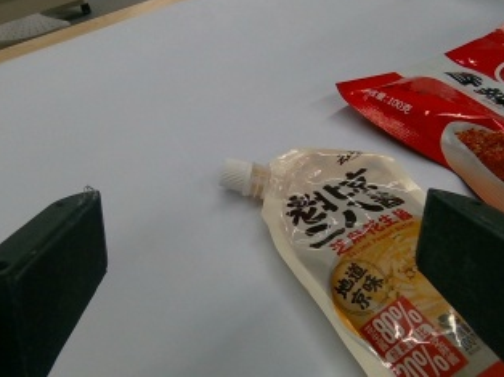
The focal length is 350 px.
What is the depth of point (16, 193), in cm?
22.7
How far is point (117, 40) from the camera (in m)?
0.361
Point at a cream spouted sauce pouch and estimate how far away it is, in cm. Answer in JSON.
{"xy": [342, 212], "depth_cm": 18.4}
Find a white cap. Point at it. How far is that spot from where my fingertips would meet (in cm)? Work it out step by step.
Where the fingertips would meet: at (253, 207), depth ≈ 11.4 cm
White cap: at (236, 174), depth ≈ 19.4 cm
Ahead = object depth − fingertip depth = 19.4 − 11.4 = 8.0 cm
Right of the fingertips ≈ -0.2 cm
Down from the fingertips ≈ -1.3 cm
Distance = √(ahead² + right² + down²) = √(8.0² + (-0.2)² + (-1.3)²) = 8.1 cm
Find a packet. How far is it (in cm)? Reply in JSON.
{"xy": [469, 106], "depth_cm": 20.8}
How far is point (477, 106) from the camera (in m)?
0.212
